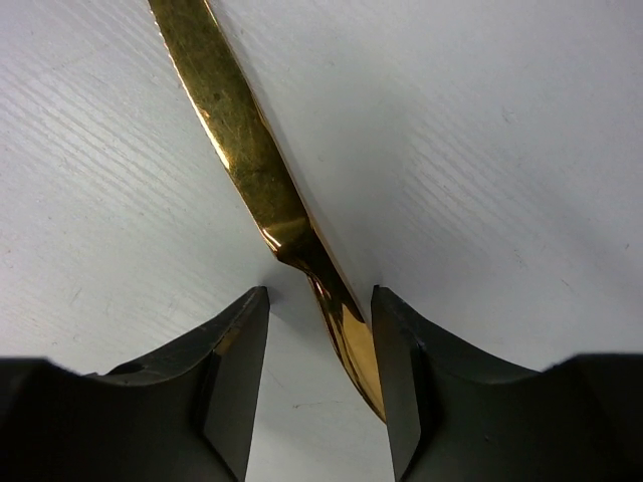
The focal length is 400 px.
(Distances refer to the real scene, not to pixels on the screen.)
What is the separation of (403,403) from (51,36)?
0.139m

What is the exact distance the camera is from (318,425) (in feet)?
0.584

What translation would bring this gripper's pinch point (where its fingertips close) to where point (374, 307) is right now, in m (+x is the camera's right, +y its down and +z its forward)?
(0.020, 0.003, -0.010)

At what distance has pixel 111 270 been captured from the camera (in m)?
0.146

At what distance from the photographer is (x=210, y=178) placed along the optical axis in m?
0.131

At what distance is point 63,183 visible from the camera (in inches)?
5.21

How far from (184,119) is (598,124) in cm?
12.9

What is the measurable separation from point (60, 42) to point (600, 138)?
0.166m

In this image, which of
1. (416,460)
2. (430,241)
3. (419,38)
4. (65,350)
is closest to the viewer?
(416,460)

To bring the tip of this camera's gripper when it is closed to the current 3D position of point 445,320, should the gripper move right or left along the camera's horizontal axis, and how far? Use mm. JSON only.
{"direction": "right", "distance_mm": 49}

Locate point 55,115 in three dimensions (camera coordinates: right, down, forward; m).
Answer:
(-0.083, -0.039, 0.123)

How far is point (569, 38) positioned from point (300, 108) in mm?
79

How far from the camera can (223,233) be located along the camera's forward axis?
0.456 feet

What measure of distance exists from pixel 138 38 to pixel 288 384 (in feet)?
0.450

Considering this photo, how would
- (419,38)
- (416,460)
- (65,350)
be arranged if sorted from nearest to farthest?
(416,460) → (419,38) → (65,350)

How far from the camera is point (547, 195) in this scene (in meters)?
0.131

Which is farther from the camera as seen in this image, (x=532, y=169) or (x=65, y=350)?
(x=65, y=350)

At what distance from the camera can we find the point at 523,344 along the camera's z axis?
15.7 centimetres

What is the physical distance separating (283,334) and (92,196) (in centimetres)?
8.5

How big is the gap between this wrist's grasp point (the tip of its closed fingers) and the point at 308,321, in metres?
0.013

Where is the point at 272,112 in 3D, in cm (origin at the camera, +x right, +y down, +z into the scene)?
(-1.4, -3.9, 12.2)

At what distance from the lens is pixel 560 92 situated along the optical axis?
118 millimetres

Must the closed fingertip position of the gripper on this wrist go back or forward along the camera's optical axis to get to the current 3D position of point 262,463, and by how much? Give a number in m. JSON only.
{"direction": "forward", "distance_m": 0.040}

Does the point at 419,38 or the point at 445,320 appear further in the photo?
the point at 445,320

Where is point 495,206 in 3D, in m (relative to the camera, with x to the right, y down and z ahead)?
(0.060, -0.011, 0.133)

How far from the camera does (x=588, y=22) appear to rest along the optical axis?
0.360ft

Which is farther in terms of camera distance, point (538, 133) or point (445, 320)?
point (445, 320)
